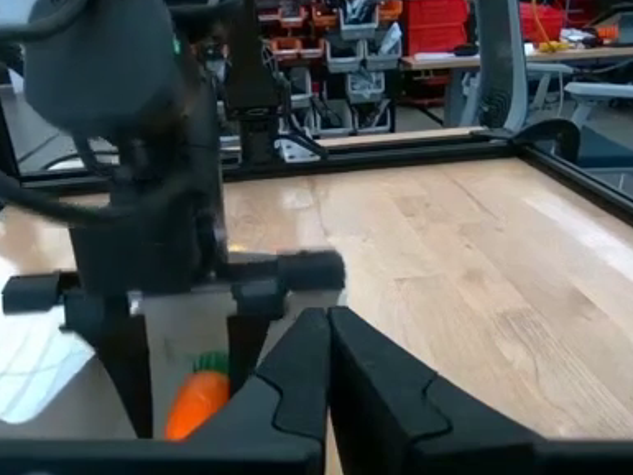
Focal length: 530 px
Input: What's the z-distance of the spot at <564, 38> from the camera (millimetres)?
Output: 2387 mm.
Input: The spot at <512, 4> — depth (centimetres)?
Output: 170 cm.
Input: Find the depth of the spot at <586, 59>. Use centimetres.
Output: 223 cm.
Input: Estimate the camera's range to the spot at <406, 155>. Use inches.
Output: 30 in.
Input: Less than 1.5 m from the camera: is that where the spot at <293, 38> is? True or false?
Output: False.
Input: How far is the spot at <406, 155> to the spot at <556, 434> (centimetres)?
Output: 50 cm.
